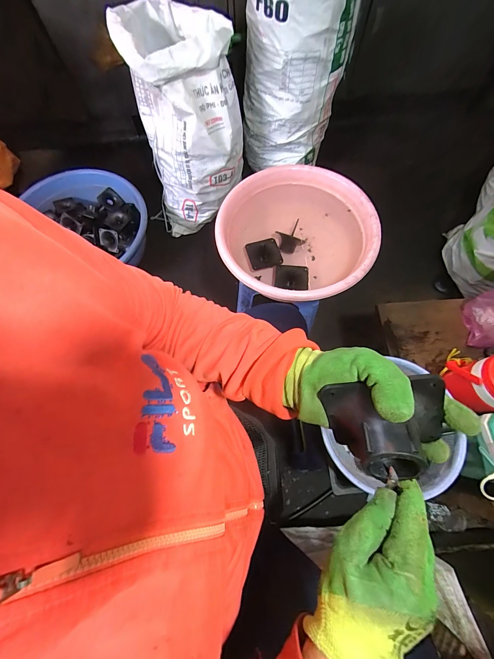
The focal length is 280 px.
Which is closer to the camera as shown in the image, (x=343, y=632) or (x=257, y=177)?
(x=343, y=632)

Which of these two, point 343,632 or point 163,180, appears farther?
point 163,180

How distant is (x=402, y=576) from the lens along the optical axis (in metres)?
0.19

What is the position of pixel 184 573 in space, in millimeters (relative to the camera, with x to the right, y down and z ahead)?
(-40, 157, 183)

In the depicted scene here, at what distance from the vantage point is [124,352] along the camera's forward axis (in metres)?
0.20

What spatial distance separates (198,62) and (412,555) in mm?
1299

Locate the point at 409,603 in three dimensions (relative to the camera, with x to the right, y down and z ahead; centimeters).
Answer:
(10.5, 17.7, 18.3)

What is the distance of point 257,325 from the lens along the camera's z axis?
305mm

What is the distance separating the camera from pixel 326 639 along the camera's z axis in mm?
194

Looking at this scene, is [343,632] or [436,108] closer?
[343,632]

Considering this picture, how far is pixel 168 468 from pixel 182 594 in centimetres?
7.4

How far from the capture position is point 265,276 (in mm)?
834

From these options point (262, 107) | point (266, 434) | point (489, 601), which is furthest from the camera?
point (262, 107)

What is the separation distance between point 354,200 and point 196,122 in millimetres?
653

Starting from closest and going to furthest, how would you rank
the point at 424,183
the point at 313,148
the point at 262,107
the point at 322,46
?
1. the point at 322,46
2. the point at 262,107
3. the point at 313,148
4. the point at 424,183

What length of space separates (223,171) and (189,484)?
4.228 feet

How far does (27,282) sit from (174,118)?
1187 millimetres

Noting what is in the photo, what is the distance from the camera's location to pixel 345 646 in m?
0.19

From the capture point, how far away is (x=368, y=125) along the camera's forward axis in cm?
156.8

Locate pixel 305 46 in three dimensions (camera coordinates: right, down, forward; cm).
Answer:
(20.9, -100.6, 100.7)

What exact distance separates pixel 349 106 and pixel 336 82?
14.79 inches

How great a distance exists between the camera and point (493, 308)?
729mm

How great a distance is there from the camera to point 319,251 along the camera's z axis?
86.7 cm
